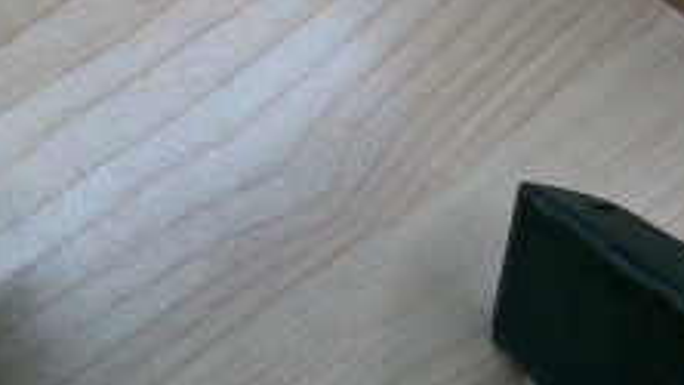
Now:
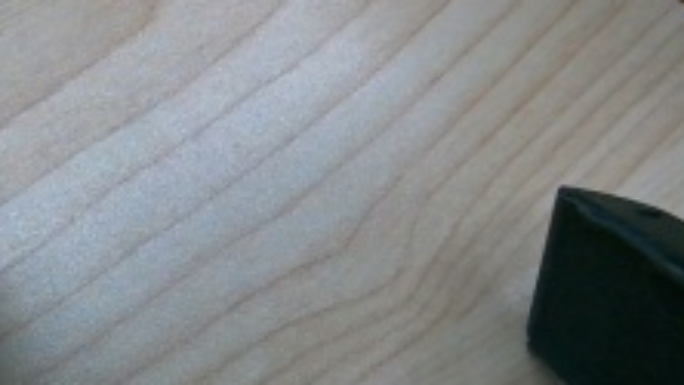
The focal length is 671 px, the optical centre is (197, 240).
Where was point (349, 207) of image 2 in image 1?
[287, 134]
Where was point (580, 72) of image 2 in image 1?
[502, 13]
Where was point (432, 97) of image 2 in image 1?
[365, 37]
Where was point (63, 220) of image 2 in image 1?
[21, 149]
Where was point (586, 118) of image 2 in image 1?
[507, 54]
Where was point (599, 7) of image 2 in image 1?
out of view
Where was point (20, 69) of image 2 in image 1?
out of view
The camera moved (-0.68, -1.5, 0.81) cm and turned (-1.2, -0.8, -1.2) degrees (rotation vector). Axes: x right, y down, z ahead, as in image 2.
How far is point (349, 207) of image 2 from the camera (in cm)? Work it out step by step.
Same point in image 1: (287, 134)
Lens distortion: small
With the camera's turn undone = (287, 134) rotated by (1.2, 0.8, 1.2) degrees = (299, 121)
Parallax in y = 121 - 207 = -86 px
Pixels from centre = 121 - 240 = -119 px
Depth = (focal length * move down - pixels from centre * move ahead) / parallax = (671 * (-1.5) - (-119) * 0.81) / (-86) = (-1006.5 - (-96.39)) / (-86) = -910.11 / (-86) = 10.6 cm
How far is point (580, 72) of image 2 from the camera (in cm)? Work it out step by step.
Same point in image 1: (502, 13)
Lens distortion: small
With the camera's turn undone = (502, 13) rotated by (1.2, 0.8, 1.2) degrees = (521, 2)
Parallax in y = 2 - 72 = -70 px
Pixels from centre = 2 - 240 = -238 px
Depth = (focal length * move down - pixels from centre * move ahead) / parallax = (671 * (-1.5) - (-238) * 0.81) / (-70) = (-1006.5 - (-192.78)) / (-70) = -813.72 / (-70) = 11.6 cm
